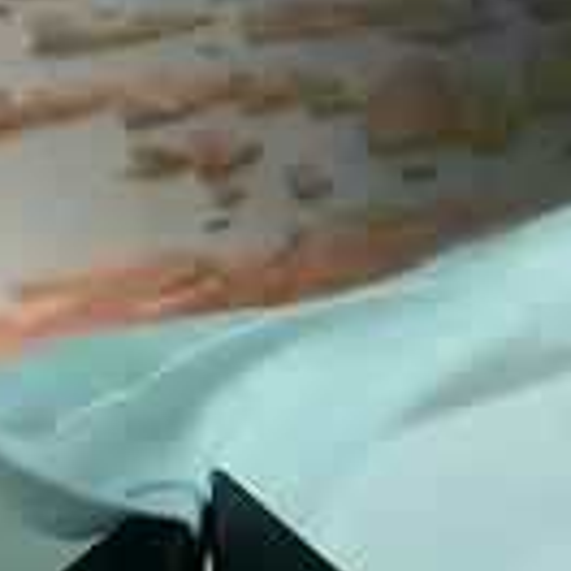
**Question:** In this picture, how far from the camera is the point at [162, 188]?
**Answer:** The z-distance from the camera to the point at [162, 188] is 0.320 m.

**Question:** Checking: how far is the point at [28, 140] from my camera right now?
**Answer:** The camera sees the point at [28, 140] at a depth of 0.298 m.

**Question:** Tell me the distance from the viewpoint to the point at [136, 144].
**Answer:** From the viewpoint of this photo, the point at [136, 144] is 0.320 m away.

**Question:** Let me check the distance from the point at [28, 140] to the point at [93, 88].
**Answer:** The segment joining the point at [28, 140] and the point at [93, 88] has a length of 0.030 m.

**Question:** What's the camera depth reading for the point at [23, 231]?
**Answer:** The point at [23, 231] sits 0.288 m from the camera.

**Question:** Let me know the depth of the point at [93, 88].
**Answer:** From where the picture was taken, the point at [93, 88] is about 0.317 m away.

